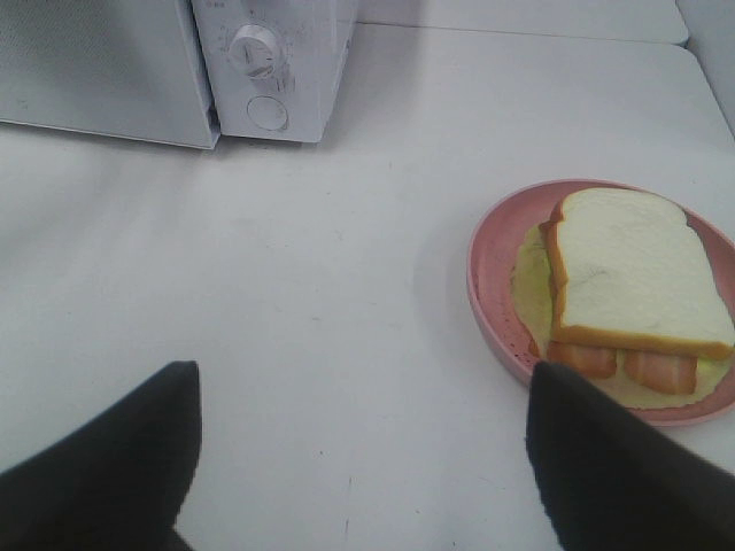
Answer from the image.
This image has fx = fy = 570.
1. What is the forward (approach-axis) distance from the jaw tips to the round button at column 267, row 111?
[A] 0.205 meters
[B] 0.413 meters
B
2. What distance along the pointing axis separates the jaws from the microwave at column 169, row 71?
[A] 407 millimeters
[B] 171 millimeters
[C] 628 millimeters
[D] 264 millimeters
A
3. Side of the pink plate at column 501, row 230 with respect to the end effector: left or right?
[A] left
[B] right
B
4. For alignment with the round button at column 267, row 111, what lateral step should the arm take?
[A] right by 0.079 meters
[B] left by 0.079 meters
B
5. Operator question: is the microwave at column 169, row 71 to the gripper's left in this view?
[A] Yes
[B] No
A
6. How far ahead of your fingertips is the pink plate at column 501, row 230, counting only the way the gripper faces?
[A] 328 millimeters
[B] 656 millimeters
A
